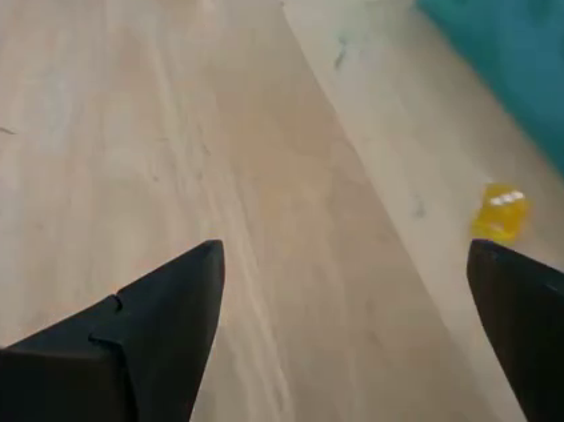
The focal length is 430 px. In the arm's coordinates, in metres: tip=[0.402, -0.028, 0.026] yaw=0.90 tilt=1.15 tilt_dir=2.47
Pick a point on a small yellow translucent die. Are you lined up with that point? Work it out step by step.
Small yellow translucent die: at (498, 222)
Spot straight below the gripper: (341, 307)
Error right in the image ≈ 0.053 m
Error up in the image ≈ 0.028 m
Image right, in the arm's axes = (cos(yaw), sin(yaw)) = (cos(0.90), sin(0.90)) = (0.622, 0.783)
Image up, in the arm's axes = (-sin(yaw), cos(yaw)) = (-0.783, 0.622)
Move = error right × image right + error up × image up = 0.053 × (0.622, 0.783) + 0.028 × (-0.783, 0.622) = (0.011, 0.059) m
New position = tip + move = (0.402, -0.028) + (0.011, 0.059) = (0.413, 0.031) m
Length of the move = √(0.011² + 0.059²) = 0.060 m
Lined up (within 0.02 m)? 0.060 ≥ 0.02, so no
